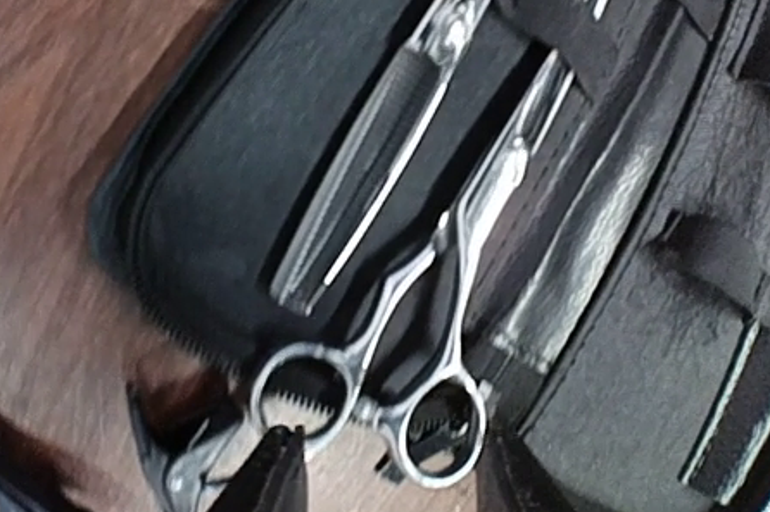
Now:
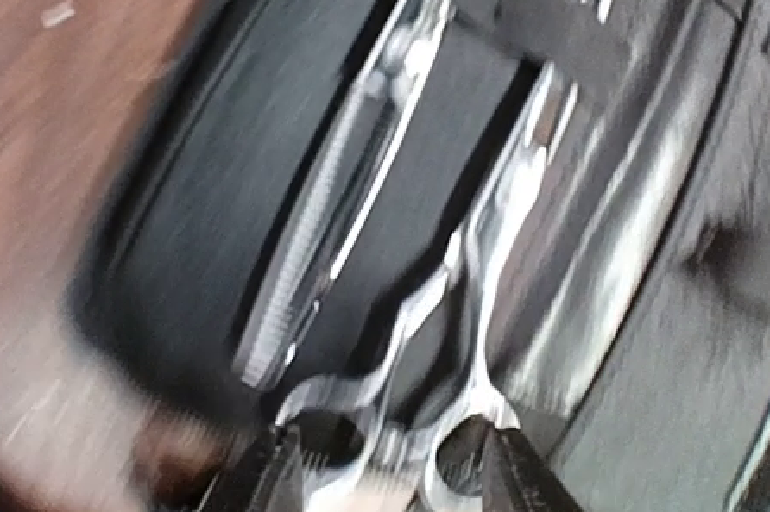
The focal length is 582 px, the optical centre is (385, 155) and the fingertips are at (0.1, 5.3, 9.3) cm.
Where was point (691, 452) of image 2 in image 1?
[652, 421]
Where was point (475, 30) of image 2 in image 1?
[499, 11]
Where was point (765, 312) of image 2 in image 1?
[720, 298]
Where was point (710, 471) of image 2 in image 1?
[668, 441]
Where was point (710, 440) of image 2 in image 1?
[669, 411]
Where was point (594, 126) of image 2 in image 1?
[584, 112]
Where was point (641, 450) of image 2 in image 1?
[607, 415]
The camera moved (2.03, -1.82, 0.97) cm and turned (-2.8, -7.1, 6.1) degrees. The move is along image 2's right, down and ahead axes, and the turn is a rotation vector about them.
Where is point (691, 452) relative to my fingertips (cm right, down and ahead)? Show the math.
In image 1: (652, 421)
Lens distortion: too large to triangulate
Depth by eye ≈ 12.6 cm
Right of the camera ≈ 8.1 cm
Down from the camera ≈ 7.9 cm
From the fingertips = (right, down, depth) − fingertips = (8.1, 7.9, 12.6) − (0.1, 5.3, 9.3) = (8.0, 2.6, 3.3) cm
Between the fingers? no
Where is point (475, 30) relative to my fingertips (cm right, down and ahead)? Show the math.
In image 1: (499, 11)
Lens distortion: small
Without the rotation = (499, 11) rotated by (2.8, 7.1, -6.1) degrees = (560, -40)
Disparity in x = 560 − 475 = 85 px
Pixels from centre = 560 − 385 = 175 px
Depth = (focal length × move right − pixels from centre × move ahead) ÷ disparity = (582 × 2.03 − 175 × 0.97) ÷ 85 = (1181.46 − 169.75) ÷ 85 = 1011.71 ÷ 85 = 11.9 cm
Right of the camera = (x − centre x) × depth ÷ focal length = (475 − 385) × 11.9 ÷ 582 = 1.8 cm
Down from the camera = (y − centre y) × depth ÷ focal length = (30 − 155) × 11.9 ÷ 582 = -2.6 cm
From the fingertips = (right, down, depth) − fingertips = (1.8, -2.6, 11.9) − (0.1, 5.3, 9.3) = (1.7, -7.9, 2.6) cm
Between the fingers? no
